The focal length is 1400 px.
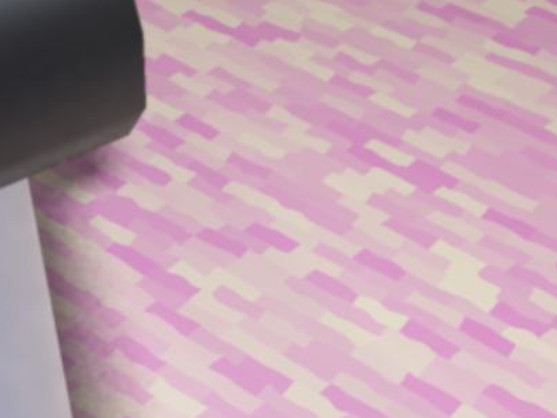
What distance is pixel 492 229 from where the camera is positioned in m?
0.820

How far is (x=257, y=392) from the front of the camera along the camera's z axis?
744mm

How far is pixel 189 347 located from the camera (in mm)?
770

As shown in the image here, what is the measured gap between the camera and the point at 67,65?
0.220m

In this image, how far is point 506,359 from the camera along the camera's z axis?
2.451ft

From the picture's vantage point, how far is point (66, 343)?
779 mm

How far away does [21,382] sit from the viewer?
30.0 centimetres
